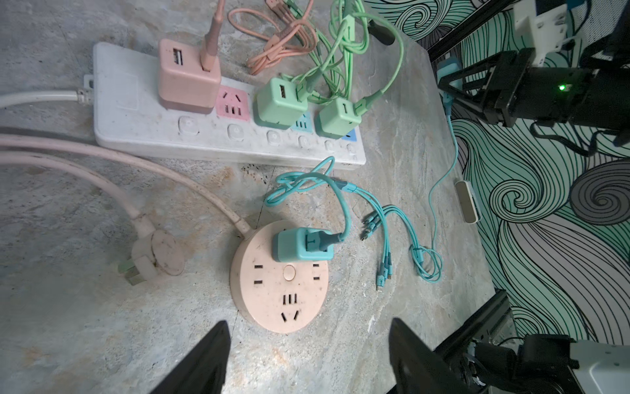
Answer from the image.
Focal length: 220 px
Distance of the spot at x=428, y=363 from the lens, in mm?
68 mm
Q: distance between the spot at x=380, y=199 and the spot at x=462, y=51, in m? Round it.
0.64 m
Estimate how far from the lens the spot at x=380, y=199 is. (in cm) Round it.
39 cm
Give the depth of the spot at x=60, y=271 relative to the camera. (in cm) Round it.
15 cm
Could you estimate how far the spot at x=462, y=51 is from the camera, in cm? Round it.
69 cm
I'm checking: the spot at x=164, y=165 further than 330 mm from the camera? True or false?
false
